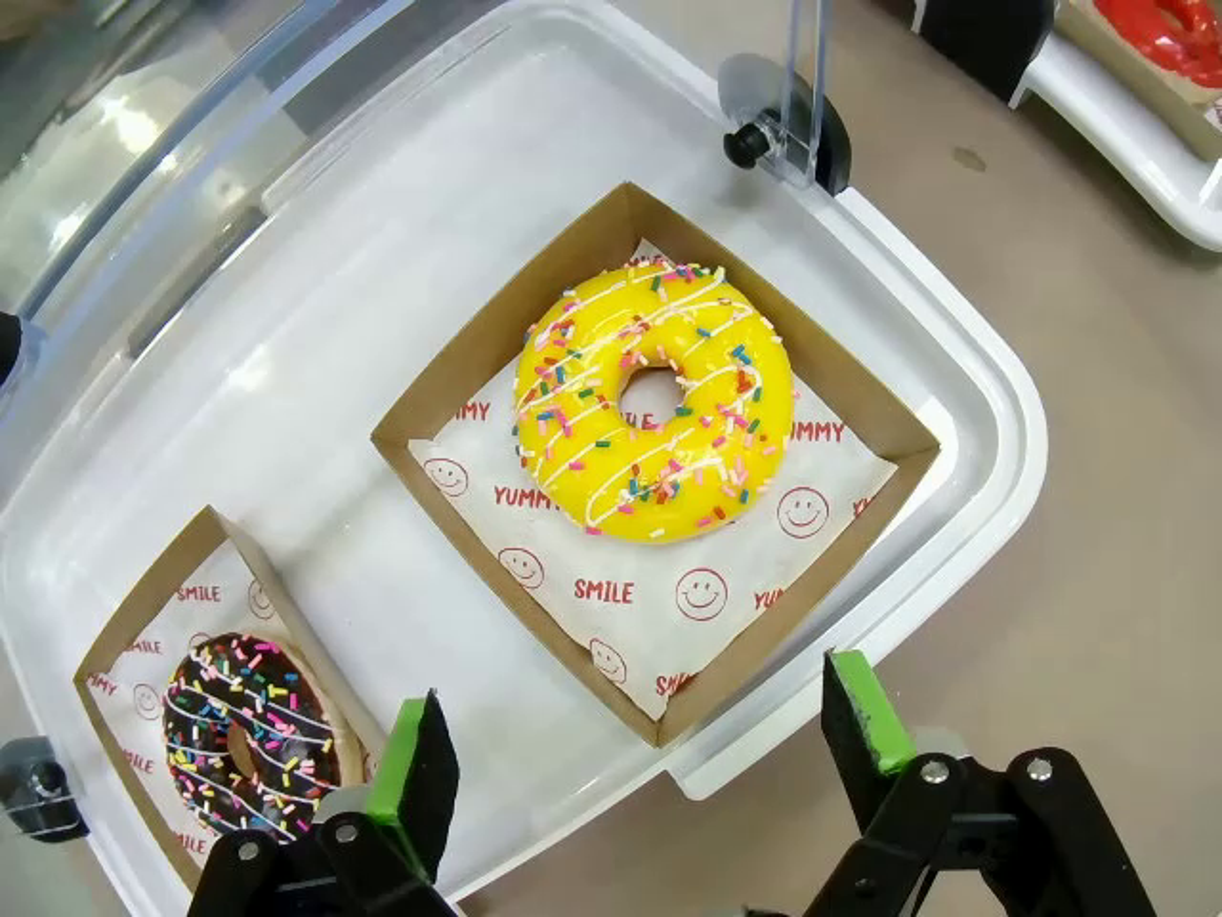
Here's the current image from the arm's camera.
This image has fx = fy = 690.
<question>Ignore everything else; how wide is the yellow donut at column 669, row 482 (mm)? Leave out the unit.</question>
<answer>88</answer>
